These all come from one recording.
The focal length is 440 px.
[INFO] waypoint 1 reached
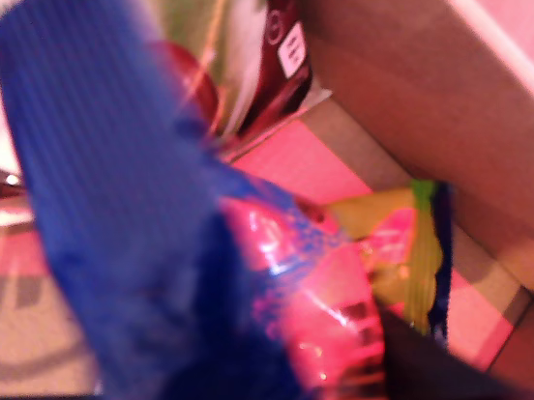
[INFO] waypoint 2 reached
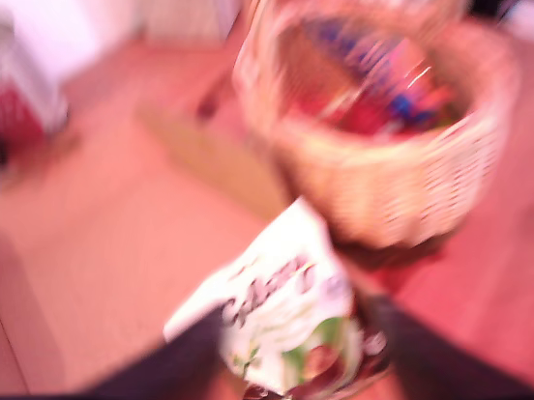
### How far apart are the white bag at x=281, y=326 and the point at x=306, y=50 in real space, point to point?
229 millimeters

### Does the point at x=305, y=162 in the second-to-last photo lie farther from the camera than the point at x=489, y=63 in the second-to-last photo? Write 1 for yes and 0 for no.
1

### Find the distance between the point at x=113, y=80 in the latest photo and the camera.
582 millimeters

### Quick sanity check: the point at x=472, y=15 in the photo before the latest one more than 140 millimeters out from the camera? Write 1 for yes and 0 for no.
0

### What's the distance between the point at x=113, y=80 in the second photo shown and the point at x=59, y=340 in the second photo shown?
385 millimeters

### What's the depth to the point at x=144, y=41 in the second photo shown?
635 millimeters

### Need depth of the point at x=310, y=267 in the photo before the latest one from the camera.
93 millimeters

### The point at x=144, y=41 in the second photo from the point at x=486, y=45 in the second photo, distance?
469 millimeters

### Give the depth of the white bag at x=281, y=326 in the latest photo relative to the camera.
256 millimeters

